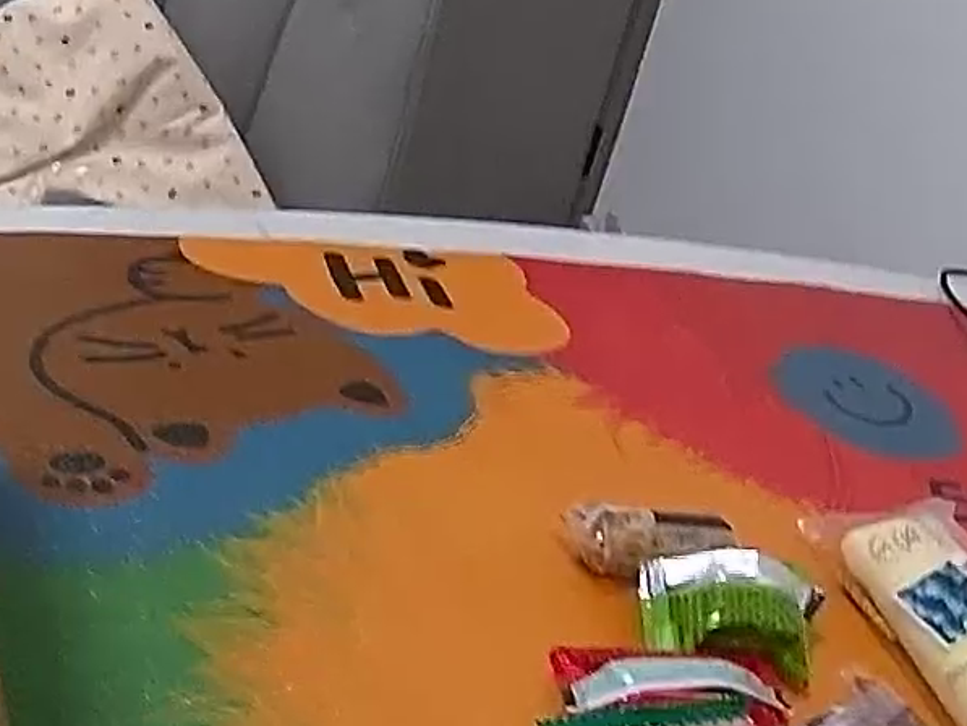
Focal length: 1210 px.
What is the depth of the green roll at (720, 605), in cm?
37.2
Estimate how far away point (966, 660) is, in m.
0.369
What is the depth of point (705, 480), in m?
0.455
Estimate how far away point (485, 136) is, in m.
2.099
